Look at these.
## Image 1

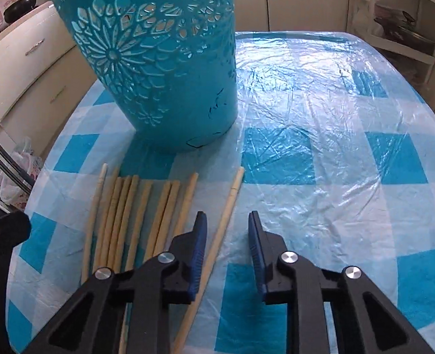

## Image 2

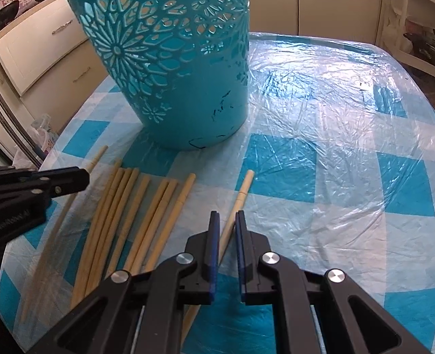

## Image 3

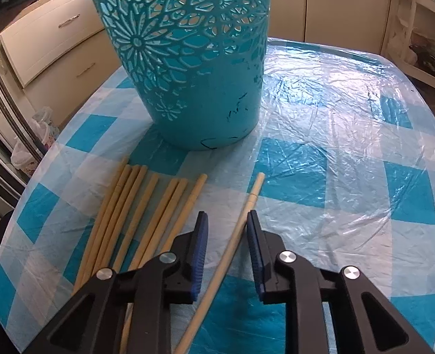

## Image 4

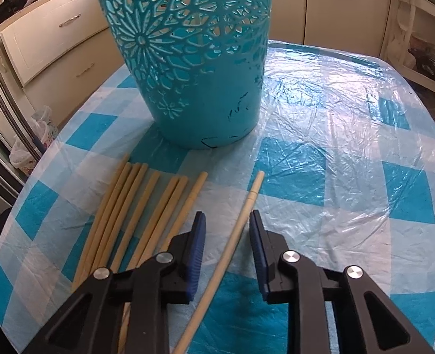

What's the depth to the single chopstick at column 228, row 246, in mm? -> 121 mm
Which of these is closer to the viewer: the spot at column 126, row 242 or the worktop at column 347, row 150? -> the spot at column 126, row 242
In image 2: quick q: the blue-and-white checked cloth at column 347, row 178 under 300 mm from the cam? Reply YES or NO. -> YES
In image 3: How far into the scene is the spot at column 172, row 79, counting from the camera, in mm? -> 109 mm
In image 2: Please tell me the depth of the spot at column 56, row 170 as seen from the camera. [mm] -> 128 mm
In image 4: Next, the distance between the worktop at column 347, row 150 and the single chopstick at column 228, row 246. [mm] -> 124 mm
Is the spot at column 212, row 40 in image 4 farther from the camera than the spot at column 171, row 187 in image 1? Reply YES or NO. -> NO
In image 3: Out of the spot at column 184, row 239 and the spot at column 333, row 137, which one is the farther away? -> the spot at column 333, row 137
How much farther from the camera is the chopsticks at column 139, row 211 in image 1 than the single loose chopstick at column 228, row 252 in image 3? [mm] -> 25 mm
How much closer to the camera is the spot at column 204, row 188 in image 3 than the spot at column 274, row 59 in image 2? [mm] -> 85 mm
